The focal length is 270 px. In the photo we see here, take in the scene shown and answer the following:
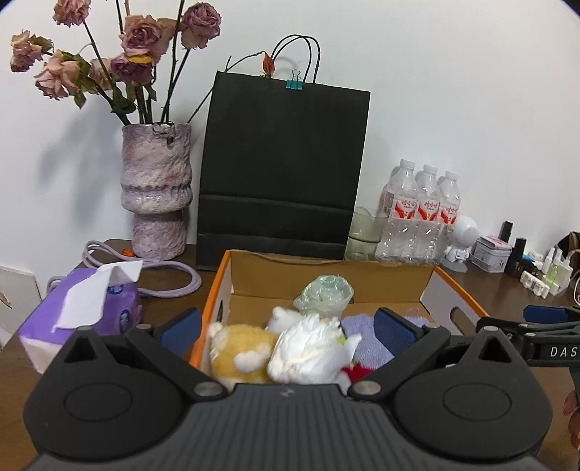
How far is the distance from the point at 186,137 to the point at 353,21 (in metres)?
0.408

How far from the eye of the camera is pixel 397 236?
53.9 cm

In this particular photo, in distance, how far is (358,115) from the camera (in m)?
0.377

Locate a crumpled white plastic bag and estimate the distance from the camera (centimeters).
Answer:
(310, 344), 18.3 centimeters

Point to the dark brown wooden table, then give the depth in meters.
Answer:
[482,283], 0.517 meters

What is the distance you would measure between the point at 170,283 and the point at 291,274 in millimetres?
186

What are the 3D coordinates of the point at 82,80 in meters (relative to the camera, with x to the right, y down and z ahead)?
(-0.300, -0.237, 0.253)

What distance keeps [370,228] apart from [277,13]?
1.579ft

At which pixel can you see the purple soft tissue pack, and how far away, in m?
(78, 319), 0.169 m

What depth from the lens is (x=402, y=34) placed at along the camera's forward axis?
0.413 metres

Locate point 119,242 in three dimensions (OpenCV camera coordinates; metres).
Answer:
(-0.357, -0.004, 0.496)

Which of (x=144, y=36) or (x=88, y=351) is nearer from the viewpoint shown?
(x=88, y=351)

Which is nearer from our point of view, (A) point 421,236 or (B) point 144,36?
(B) point 144,36

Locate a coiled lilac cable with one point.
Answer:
(170, 281)

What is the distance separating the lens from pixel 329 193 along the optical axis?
422 millimetres

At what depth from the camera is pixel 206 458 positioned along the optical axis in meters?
0.036

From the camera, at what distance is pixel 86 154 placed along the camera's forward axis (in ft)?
1.467

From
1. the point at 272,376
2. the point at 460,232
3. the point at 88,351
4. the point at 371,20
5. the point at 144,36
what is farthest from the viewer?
the point at 460,232

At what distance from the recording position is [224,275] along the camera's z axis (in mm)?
311

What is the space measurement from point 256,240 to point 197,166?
18.9 centimetres

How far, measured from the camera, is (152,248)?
42.8cm

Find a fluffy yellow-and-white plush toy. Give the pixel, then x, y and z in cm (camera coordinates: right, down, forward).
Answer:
(239, 350), at (-3.7, 8.1, 19.3)
